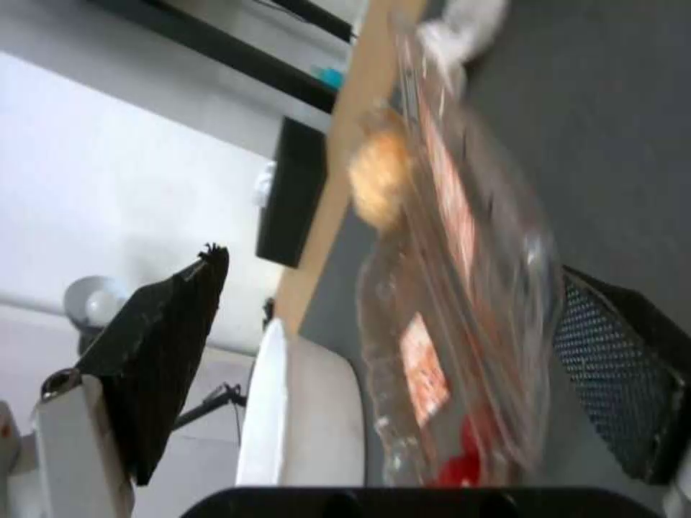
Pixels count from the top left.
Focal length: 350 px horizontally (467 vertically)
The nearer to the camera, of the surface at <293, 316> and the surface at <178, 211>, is the surface at <293, 316>.
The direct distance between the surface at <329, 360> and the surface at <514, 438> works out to 217 millimetres.
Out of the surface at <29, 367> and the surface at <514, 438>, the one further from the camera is the surface at <29, 367>.
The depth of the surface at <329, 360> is 378 millimetres.
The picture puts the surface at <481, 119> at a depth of 264 millimetres.
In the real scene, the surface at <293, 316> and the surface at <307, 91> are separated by 435 millimetres, point to point.
